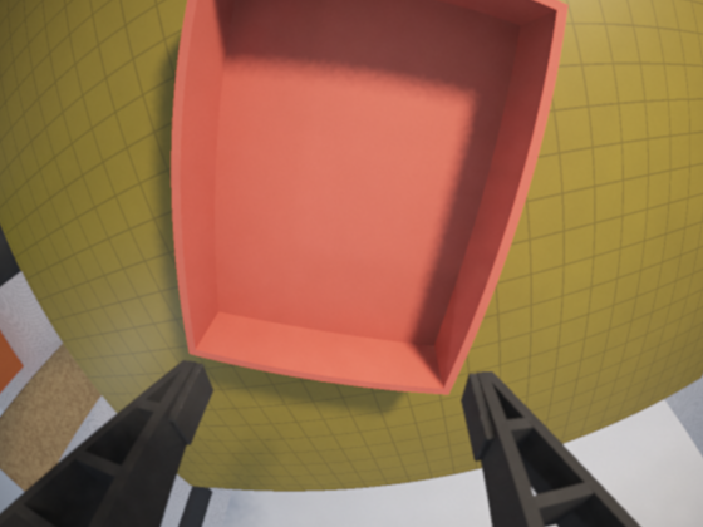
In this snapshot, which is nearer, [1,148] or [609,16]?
[609,16]

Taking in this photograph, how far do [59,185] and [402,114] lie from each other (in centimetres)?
28.6

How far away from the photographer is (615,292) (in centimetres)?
23.2

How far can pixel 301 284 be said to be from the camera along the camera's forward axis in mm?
237

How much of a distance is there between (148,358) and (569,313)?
0.394 meters

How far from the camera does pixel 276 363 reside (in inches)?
8.54

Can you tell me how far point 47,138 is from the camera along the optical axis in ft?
0.638

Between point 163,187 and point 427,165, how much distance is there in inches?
7.11

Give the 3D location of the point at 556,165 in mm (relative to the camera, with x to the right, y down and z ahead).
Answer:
(136, -65, 190)

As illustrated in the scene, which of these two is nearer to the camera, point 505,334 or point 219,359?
point 219,359

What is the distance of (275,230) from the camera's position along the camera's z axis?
0.220 m

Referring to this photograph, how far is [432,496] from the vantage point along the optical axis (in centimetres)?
44.8

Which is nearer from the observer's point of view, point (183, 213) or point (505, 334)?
point (183, 213)

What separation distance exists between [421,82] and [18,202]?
384 millimetres

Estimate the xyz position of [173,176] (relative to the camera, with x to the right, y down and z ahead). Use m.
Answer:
(-0.094, -0.045, 0.159)

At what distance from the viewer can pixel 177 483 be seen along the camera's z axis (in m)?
1.915

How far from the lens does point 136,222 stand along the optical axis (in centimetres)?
22.6
